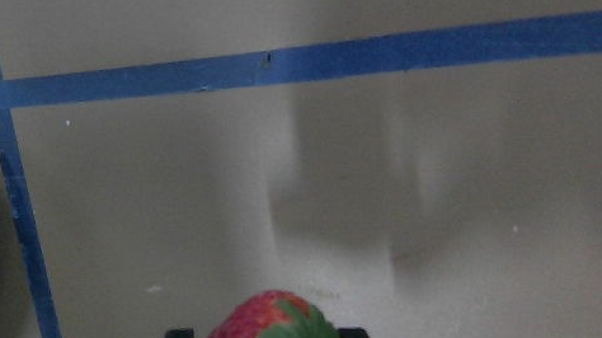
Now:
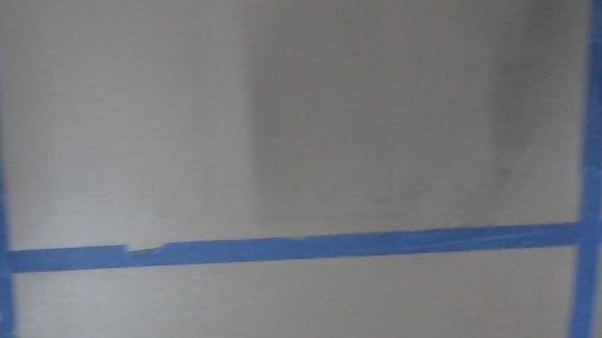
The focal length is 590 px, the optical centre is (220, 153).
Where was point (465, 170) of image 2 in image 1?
out of view
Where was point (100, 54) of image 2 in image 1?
out of view
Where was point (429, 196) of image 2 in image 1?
out of view
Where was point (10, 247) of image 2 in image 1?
out of view
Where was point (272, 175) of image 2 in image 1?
out of view
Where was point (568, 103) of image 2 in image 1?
out of view
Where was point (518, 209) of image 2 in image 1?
out of view
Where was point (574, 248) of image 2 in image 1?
out of view
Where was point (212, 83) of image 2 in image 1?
out of view
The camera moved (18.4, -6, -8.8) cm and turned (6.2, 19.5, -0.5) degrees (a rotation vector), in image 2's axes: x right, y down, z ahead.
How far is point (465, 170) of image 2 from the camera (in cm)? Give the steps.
In image 1: out of view, so can't triangulate
Depth: about 23.7 cm
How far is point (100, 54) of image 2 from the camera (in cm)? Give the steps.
In image 1: out of view, so can't triangulate
Depth: about 23.3 cm
